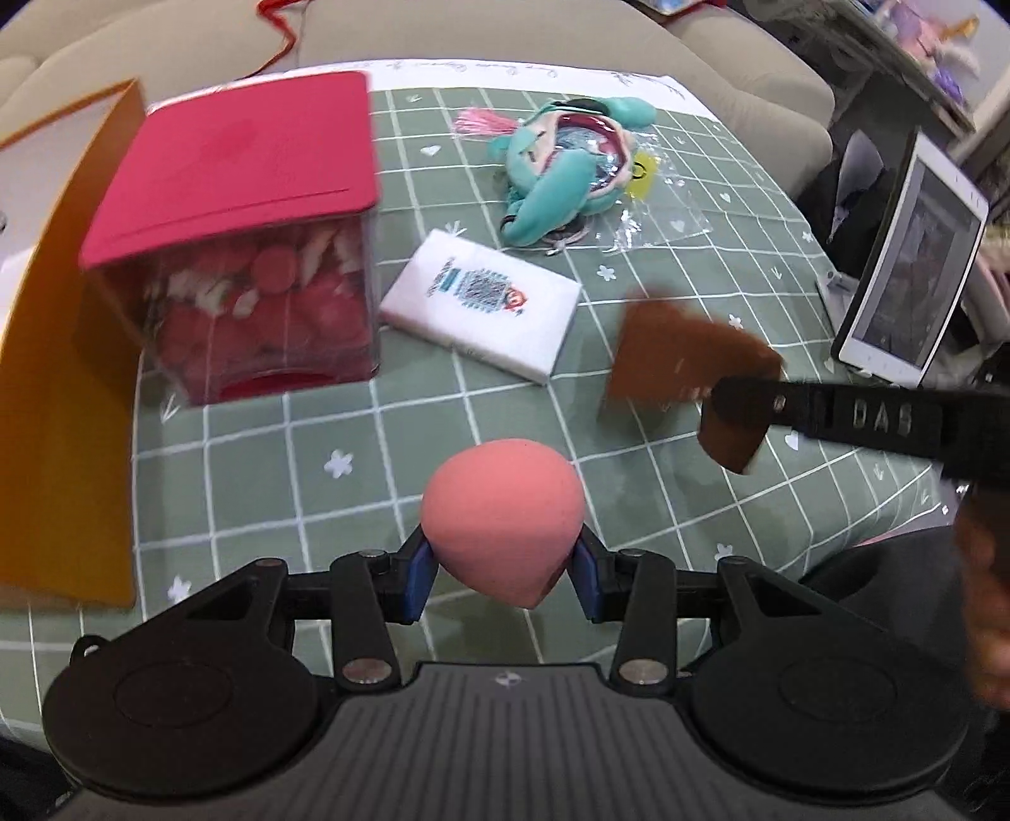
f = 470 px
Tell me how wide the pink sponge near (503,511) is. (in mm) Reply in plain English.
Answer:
I'd say 42 mm.
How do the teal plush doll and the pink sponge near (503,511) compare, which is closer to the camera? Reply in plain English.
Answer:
The pink sponge, by the look of it.
